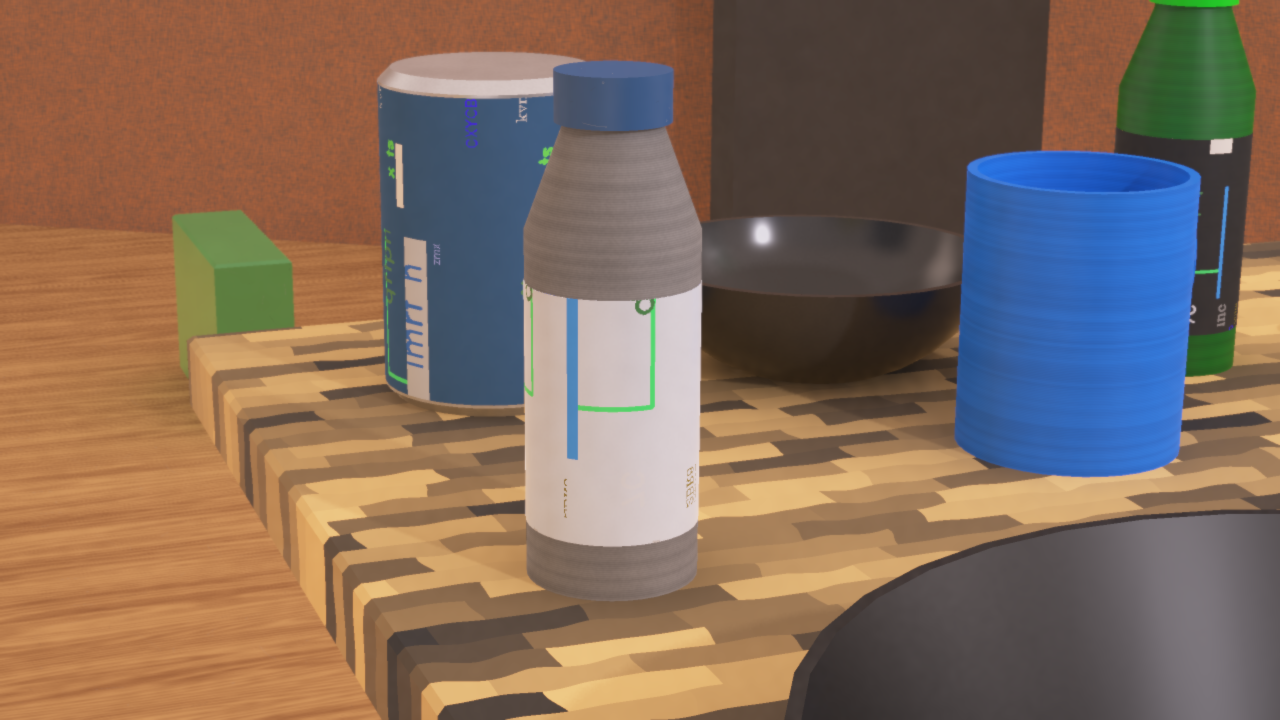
- Could you work out the distance between the bowl located at (827, 322) and the mug located at (1075, 311)?
(A) 156 mm
(B) 57 mm
(C) 256 mm
(D) 95 mm
- D
- How distant is the can located at (460, 222) from the spot at pixel (68, 229)?
(A) 5561 mm
(B) 3221 mm
(C) 9601 mm
(D) 16578 mm
- B
- Depth to the mug located at (1075, 311), please.
(A) 410 mm
(B) 633 mm
(C) 1513 mm
(D) 979 mm
- B
- which is nearer, the bottle located at (612, 343) or the bowl located at (827, 322)
(A) the bottle
(B) the bowl
- A
- nearer the camera? the can located at (460, 222) or the spot at pixel (584, 694)
(A) the can located at (460, 222)
(B) the spot at pixel (584, 694)
- B
- what is distance of the spot at pixel (866, 428) to the camera
(A) 479 mm
(B) 692 mm
(C) 331 mm
- B
